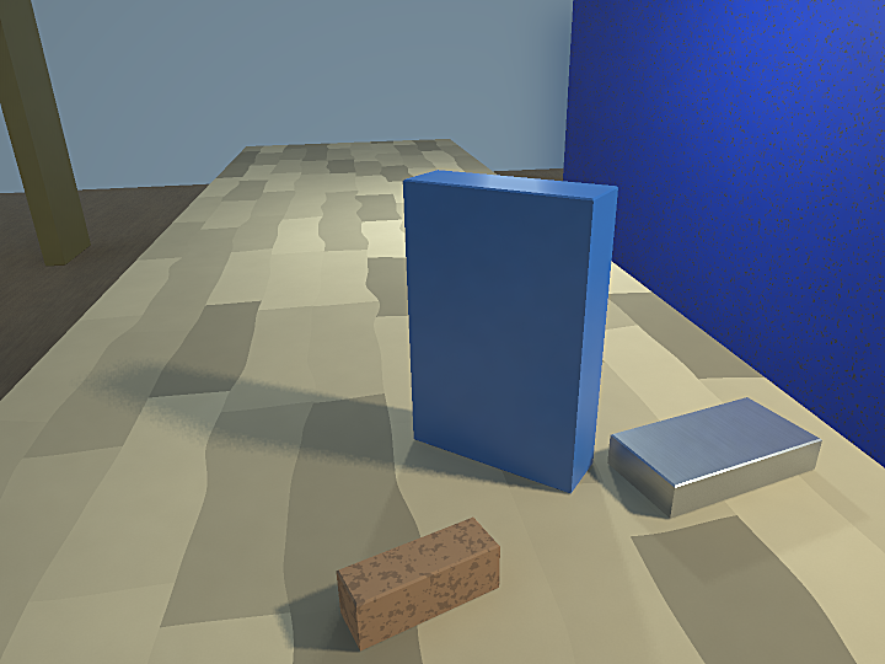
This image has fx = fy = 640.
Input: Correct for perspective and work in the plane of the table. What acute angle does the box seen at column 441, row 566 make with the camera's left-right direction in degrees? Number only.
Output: 29
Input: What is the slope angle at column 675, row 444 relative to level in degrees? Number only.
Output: 0
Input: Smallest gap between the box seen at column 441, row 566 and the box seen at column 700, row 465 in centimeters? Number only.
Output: 9.4
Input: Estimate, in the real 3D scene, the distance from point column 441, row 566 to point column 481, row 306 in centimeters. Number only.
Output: 12.3
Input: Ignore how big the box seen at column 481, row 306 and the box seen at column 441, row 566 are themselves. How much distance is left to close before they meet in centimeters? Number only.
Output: 6.4
